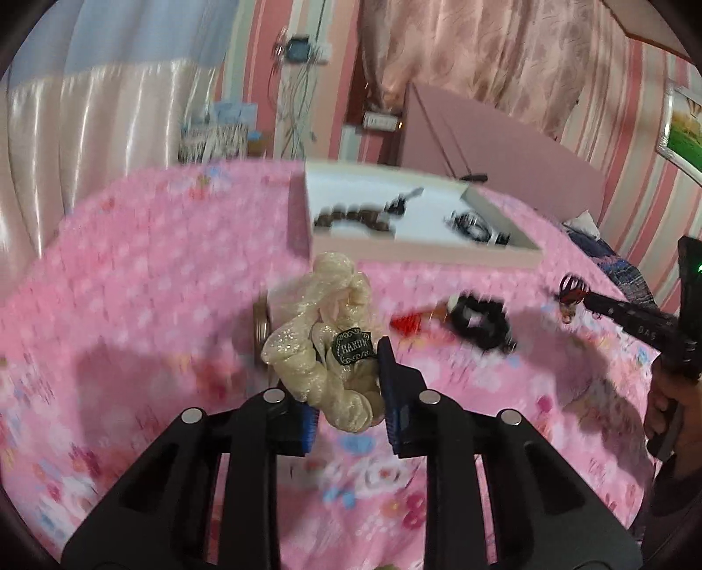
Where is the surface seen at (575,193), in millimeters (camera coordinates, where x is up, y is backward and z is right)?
(617, -1366, 1615)

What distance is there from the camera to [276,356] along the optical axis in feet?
0.277

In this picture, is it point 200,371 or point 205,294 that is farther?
point 205,294

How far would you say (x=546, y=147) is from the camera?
3.805 feet

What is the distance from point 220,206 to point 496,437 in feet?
1.183

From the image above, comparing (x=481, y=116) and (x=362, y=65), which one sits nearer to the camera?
(x=362, y=65)

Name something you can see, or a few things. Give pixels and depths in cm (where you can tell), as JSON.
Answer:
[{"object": "cream glittery scrunchie", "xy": [325, 333]}, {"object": "round brownish bangle", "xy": [260, 325]}, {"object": "pink floral bedspread", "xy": [145, 272], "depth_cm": 20.2}, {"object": "white box", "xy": [421, 257], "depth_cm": 28.2}]

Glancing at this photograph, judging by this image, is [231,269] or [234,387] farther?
[231,269]

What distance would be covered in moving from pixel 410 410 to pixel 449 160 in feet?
4.074

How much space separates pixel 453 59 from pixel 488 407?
4.391 feet

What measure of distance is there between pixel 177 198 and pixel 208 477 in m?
0.368

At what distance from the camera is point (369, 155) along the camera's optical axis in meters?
1.152

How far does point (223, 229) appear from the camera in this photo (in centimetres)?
27.8

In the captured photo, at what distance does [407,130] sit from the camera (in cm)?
98.2

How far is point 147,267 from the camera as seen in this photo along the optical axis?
0.207 m

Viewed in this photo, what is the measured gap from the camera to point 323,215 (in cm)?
31.5

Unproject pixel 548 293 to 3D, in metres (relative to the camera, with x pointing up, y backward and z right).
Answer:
(-0.019, -0.295, 0.269)

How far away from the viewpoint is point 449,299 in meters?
0.241
